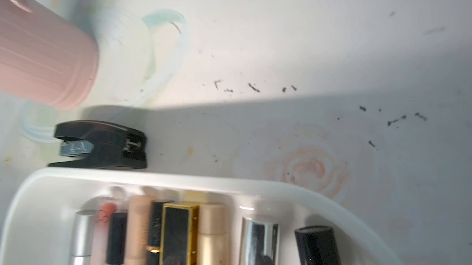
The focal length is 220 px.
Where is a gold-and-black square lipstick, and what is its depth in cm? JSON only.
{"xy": [180, 216], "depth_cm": 14.1}
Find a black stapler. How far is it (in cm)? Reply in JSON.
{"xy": [105, 144], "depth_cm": 18.9}
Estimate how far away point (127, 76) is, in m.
0.23
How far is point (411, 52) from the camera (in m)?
0.13
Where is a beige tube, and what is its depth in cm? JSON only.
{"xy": [213, 264], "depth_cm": 13.1}
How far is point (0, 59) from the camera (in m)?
0.18
